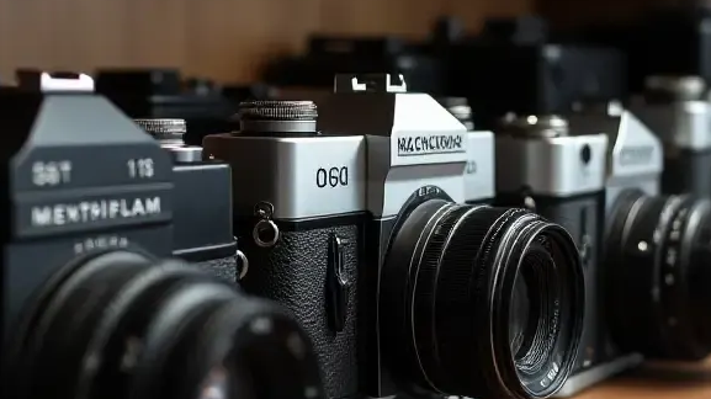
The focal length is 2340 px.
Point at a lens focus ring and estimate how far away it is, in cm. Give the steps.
Location: (483, 302)
Edges: (394, 232), (569, 371)
Apparent span = √((569 − 394)² + (371 − 232)²) = 223 px
Physical span ≈ 5.7 cm
Distance from the camera = focal length × physical span / apparent span = 2340 × 5.7 / 223 = 59.8 cm
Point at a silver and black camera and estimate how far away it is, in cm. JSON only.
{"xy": [401, 272], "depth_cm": 60.5}
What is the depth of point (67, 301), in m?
0.496
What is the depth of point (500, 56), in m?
0.794
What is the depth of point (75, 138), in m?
0.505
